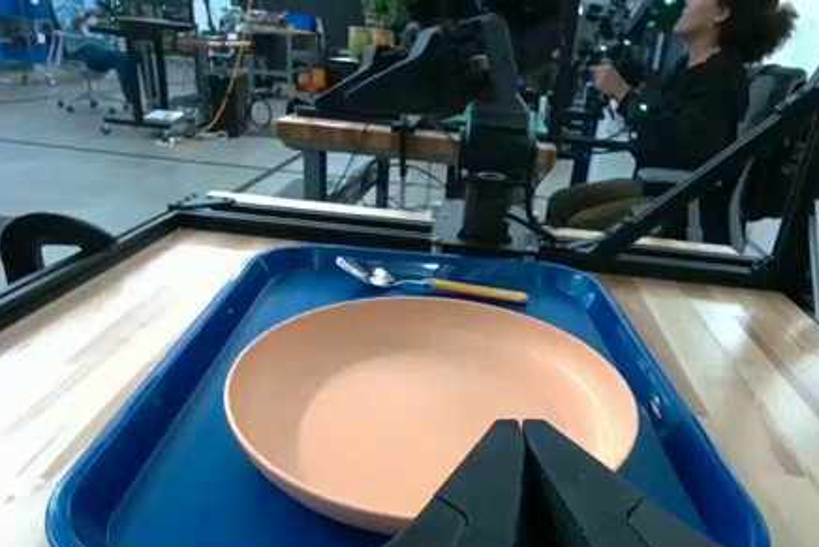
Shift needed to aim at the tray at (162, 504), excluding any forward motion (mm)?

left: 169 mm, then down: 129 mm

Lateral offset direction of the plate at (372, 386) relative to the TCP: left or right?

left

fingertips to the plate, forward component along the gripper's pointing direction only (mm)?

299 mm

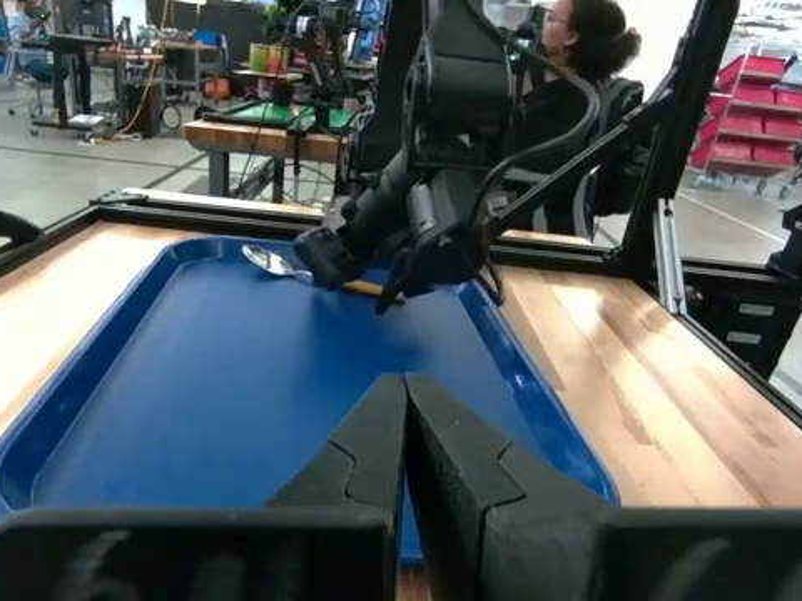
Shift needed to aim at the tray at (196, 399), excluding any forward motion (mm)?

left: 125 mm, then down: 138 mm

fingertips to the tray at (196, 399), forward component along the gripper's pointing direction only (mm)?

239 mm

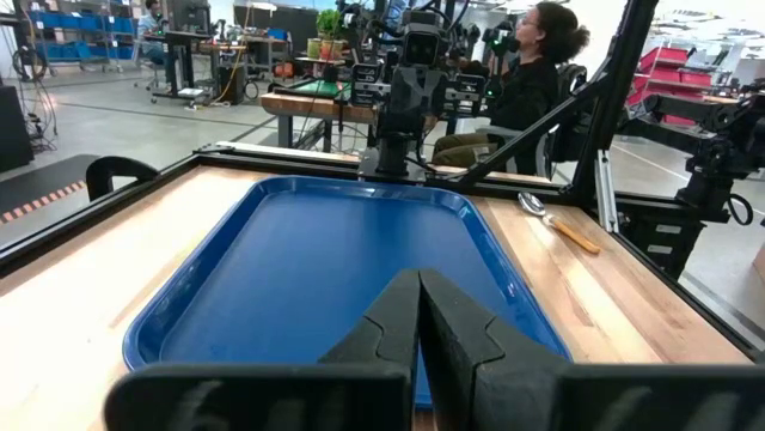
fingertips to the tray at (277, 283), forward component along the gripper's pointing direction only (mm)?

257 mm

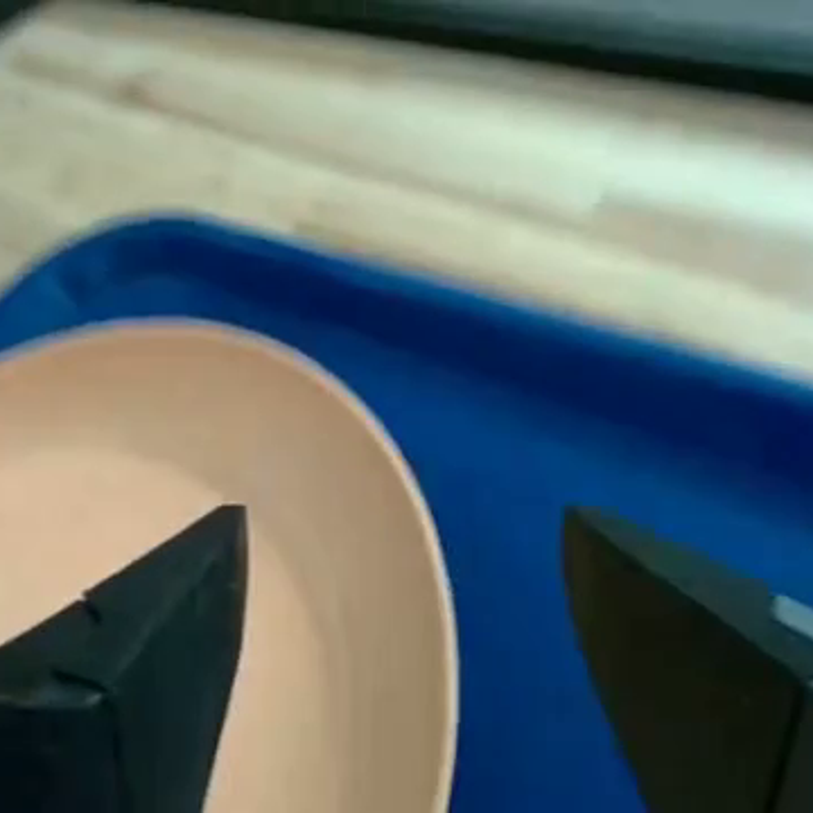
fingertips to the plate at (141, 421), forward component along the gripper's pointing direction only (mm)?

164 mm

